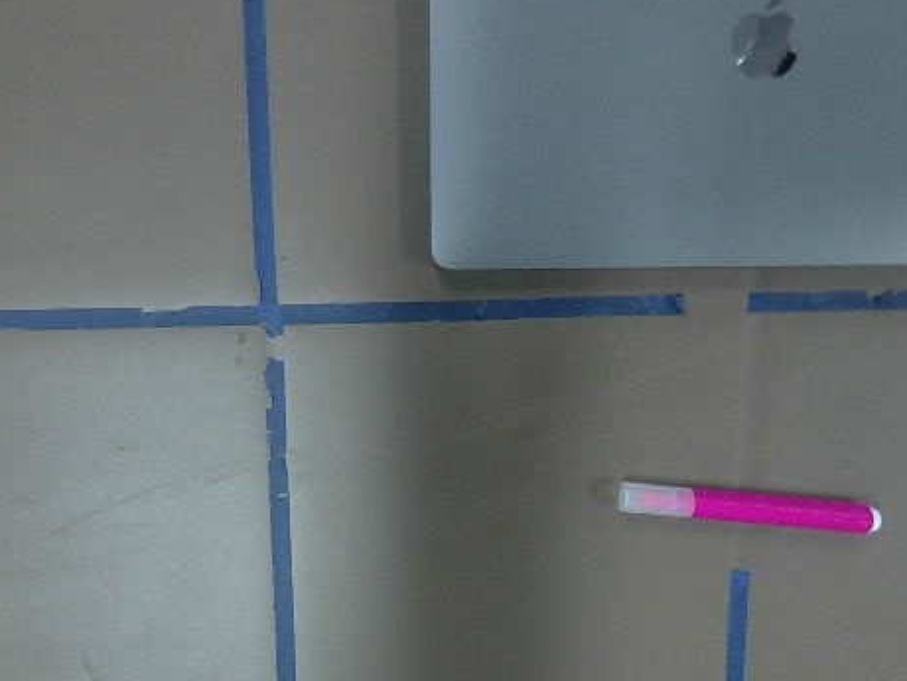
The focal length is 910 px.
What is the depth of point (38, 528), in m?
0.471
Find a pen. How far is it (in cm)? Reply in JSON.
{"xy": [748, 508], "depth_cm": 46.2}
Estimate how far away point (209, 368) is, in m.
0.456
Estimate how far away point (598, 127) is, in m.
0.429
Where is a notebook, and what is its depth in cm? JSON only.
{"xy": [728, 127], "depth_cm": 42.9}
